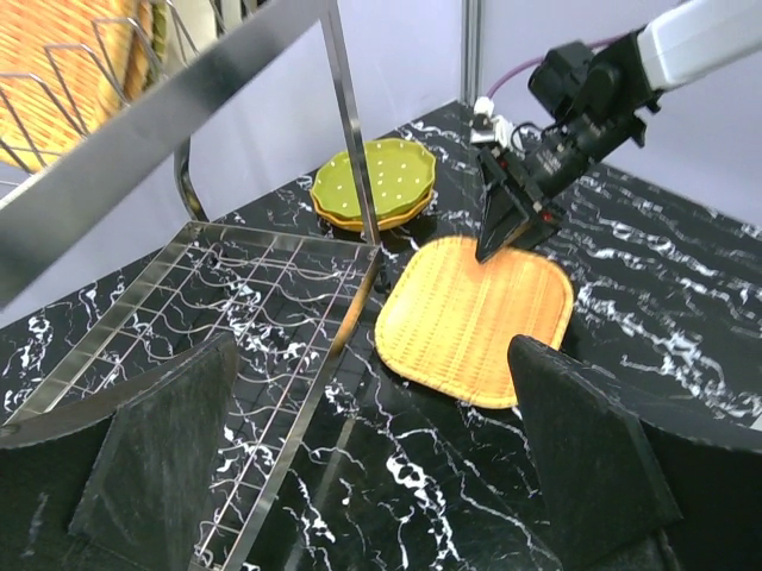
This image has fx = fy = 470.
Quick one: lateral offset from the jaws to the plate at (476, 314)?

11 cm right

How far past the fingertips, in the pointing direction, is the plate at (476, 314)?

25 cm

